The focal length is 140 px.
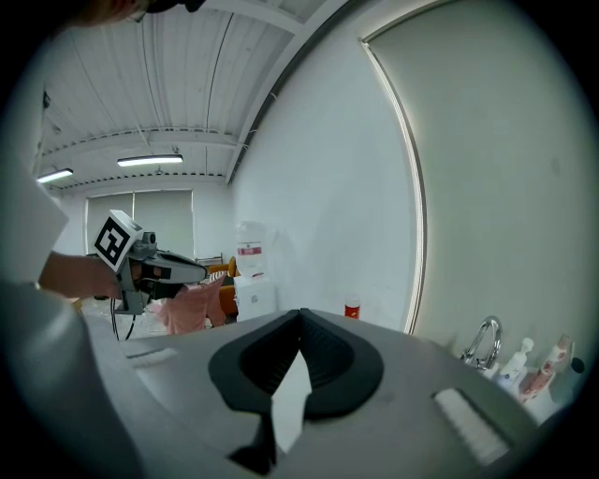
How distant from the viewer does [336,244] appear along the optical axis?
0.692 metres

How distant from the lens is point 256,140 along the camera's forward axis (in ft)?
5.597

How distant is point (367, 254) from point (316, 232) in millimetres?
333

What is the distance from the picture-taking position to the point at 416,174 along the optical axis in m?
0.463

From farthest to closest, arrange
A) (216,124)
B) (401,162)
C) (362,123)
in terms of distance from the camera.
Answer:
(216,124)
(362,123)
(401,162)

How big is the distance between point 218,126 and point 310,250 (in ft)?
7.795

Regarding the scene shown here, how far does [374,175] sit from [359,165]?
0.092 meters

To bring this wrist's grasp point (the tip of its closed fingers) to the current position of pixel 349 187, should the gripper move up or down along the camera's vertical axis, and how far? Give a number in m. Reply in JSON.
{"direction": "up", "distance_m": 0.290}

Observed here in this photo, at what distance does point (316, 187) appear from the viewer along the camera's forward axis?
2.584 feet

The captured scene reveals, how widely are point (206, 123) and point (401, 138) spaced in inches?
97.91

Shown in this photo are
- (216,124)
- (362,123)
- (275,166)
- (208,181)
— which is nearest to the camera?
(362,123)

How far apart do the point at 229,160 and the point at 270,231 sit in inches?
103.73

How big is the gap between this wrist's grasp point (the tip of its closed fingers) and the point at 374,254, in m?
0.518

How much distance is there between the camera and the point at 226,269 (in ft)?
10.297

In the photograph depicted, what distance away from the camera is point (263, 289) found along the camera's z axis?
113.8 centimetres

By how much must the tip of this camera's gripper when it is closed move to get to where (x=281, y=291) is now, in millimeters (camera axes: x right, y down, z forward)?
(-162, 427, 1144)

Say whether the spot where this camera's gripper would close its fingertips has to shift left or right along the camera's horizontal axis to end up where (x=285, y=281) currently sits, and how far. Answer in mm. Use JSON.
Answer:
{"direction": "left", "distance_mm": 109}

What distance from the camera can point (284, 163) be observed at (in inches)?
42.59

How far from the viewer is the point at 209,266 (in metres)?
3.367

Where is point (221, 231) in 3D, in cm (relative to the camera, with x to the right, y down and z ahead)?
(-214.5, -21.6, 358.2)

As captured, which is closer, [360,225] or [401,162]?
[401,162]

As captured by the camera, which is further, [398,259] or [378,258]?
[378,258]

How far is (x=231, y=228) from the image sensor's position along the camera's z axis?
3.700m

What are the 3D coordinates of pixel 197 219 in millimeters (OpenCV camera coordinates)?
(-2782, -544, 3325)

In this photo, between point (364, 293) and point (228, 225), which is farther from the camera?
point (228, 225)

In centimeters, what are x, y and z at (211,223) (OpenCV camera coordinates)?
(-239.1, -44.5, 348.6)

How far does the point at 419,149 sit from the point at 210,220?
424.2cm
